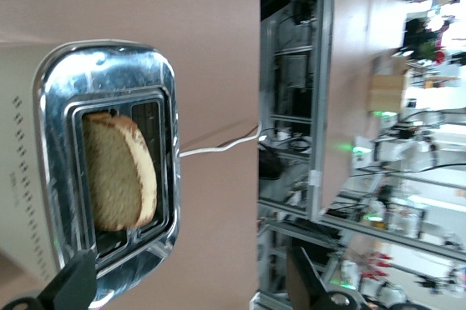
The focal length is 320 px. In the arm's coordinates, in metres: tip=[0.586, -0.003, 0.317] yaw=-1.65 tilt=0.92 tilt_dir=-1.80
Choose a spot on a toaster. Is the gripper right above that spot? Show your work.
Toaster: at (2, 161)
Going straight down, the gripper lands at: (49, 188)
Gap right in the picture ~ -0.005 m
Gap up in the picture ~ 0.011 m
Picture right, in the arm's axes = (cos(yaw), sin(yaw)) = (cos(-1.65), sin(-1.65)) = (-0.079, -0.997)
Picture up, in the arm's axes = (-sin(yaw), cos(yaw)) = (0.997, -0.079)
Move = gap right * picture right + gap up * picture up = -0.005 * (-0.079, -0.997) + 0.011 * (0.997, -0.079) = (0.011, 0.004) m
Goal = tip + move = (0.586, -0.003) + (0.011, 0.004) = (0.597, 0.001) m
Distance to move = sqrt(0.011**2 + 0.004**2) = 0.012 m
Lined up (within 0.02 m)? 0.012 < 0.02, so yes
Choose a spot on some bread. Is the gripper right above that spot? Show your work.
Bread: at (115, 172)
Going straight down, the gripper lands at: (49, 188)
Gap right in the picture ~ 0.048 m
Gap up in the picture ~ 0.003 m
Picture right, in the arm's axes = (cos(yaw), sin(yaw)) = (cos(-1.65), sin(-1.65)) = (-0.079, -0.997)
Picture up, in the arm's axes = (-sin(yaw), cos(yaw)) = (0.997, -0.079)
Move = gap right * picture right + gap up * picture up = 0.048 * (-0.079, -0.997) + 0.003 * (0.997, -0.079) = (-0.001, -0.048) m
Goal = tip + move = (0.586, -0.003) + (-0.001, -0.048) = (0.585, -0.051) m
Distance to move = sqrt((-0.001)**2 + (-0.048)**2) = 0.048 m
Lined up (within 0.02 m)? 0.048 >= 0.02, so no
